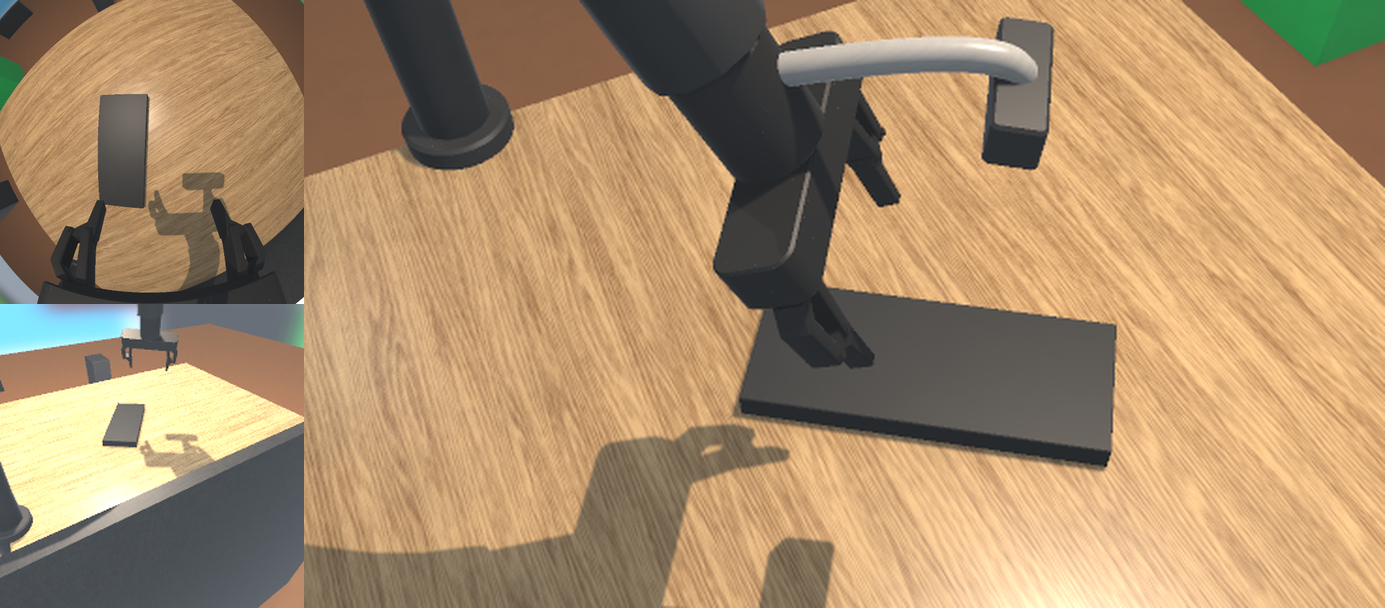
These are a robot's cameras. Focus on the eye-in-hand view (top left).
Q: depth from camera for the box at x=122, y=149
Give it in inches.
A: Its depth is about 12in.
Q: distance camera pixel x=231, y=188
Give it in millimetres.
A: It's 327mm away.
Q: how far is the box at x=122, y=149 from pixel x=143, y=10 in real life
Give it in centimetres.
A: Close to 40cm.
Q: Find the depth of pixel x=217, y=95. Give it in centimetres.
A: The camera is 31cm from pixel x=217, y=95.
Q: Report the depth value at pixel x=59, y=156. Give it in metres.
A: 0.34m, roughly.
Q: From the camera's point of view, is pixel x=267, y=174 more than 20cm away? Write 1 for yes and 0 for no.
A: 1
